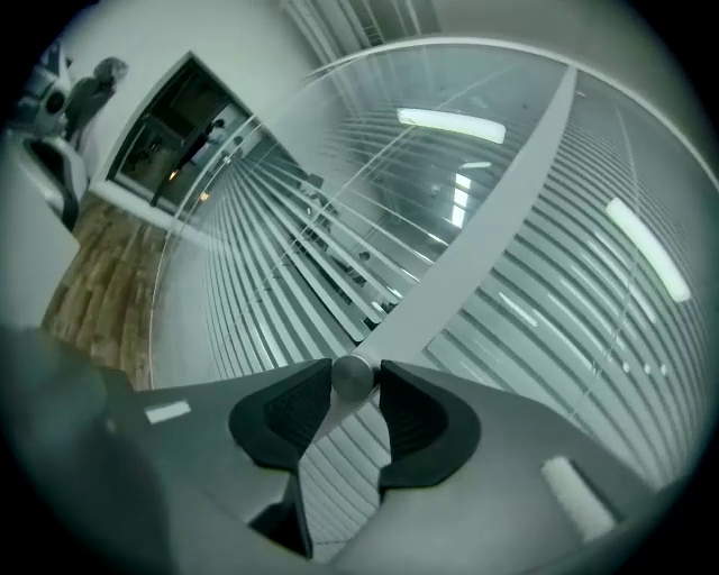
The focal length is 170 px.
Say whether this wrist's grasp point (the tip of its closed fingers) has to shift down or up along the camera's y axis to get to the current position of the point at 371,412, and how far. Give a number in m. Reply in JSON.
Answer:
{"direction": "down", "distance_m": 0.050}

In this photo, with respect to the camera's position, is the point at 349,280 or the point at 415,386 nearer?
the point at 415,386

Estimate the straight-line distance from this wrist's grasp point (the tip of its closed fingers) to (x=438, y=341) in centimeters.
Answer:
6.5

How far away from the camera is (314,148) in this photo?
0.302m

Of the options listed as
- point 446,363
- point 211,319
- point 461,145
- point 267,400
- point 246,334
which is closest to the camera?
point 267,400

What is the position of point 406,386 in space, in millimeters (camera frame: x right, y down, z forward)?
(22, 48, 70)

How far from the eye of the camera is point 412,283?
0.141 metres

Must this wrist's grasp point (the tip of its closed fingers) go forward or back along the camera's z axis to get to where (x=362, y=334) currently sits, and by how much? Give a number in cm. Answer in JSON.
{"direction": "forward", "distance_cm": 4.3}

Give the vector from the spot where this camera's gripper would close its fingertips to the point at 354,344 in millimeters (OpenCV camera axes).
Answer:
(2, 4, 45)

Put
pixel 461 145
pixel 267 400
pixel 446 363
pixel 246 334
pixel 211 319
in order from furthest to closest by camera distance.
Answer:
pixel 211 319 > pixel 246 334 > pixel 461 145 > pixel 446 363 > pixel 267 400

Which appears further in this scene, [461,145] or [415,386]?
[461,145]

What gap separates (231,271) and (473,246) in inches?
14.75

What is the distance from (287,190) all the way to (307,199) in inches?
3.23

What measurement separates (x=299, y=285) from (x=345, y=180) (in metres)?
0.163

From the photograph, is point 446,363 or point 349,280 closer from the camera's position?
point 446,363

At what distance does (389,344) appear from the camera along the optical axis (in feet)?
0.363

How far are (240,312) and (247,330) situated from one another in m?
0.038

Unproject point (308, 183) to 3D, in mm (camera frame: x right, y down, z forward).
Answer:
(-88, -171, 262)

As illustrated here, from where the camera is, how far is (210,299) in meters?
0.295

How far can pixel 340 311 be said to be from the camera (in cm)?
16.5

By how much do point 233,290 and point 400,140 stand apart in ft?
1.221

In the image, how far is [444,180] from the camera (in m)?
0.157

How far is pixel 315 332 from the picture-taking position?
172 millimetres

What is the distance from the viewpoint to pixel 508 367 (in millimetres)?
86

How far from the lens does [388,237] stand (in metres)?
0.167

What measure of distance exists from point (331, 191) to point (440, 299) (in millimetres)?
211

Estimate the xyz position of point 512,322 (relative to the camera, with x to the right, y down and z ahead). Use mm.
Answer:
(107, 28, 93)
